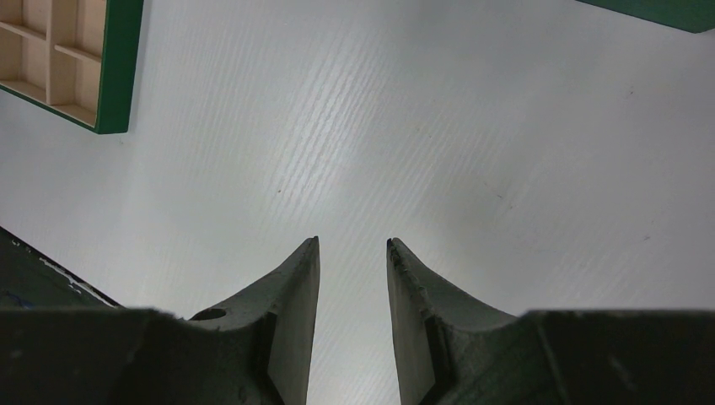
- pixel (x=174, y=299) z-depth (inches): 11.7
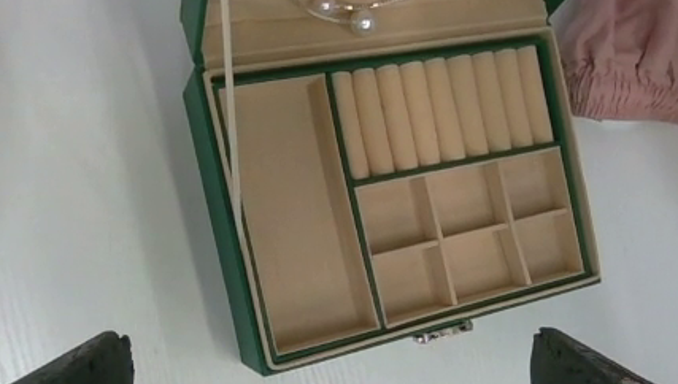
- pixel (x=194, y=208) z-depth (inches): 16.4
